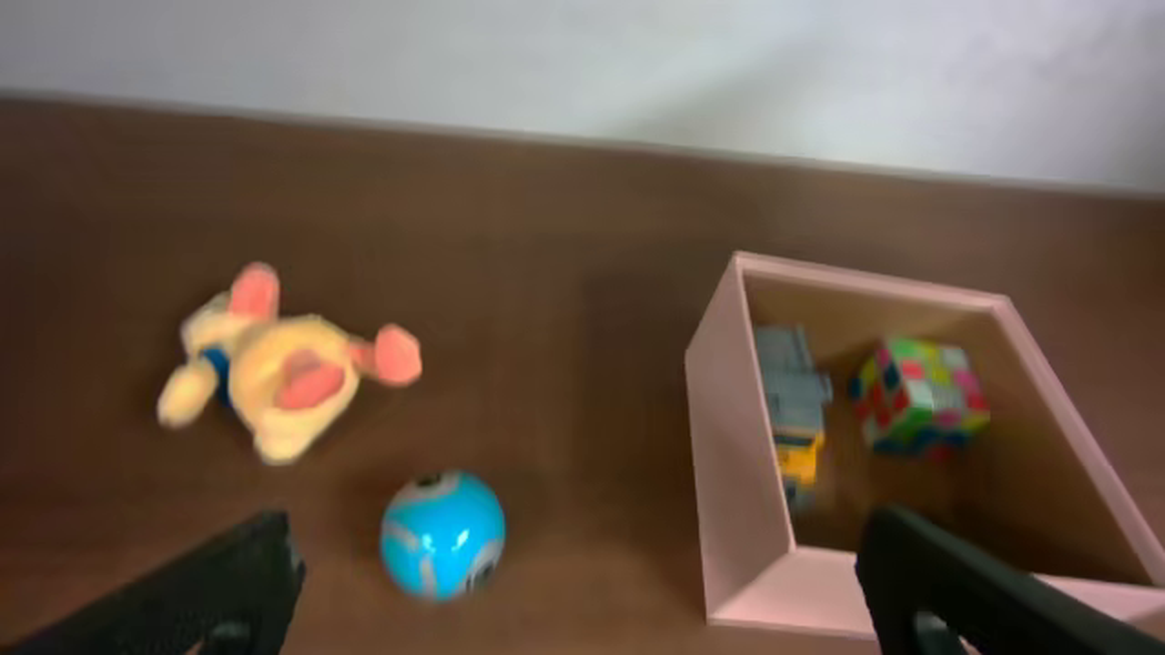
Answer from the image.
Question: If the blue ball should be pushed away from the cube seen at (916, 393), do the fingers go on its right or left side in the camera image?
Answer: right

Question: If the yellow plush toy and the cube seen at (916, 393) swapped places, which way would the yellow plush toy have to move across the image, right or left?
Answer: right

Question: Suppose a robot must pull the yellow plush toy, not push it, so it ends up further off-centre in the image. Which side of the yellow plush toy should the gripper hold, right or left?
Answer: left

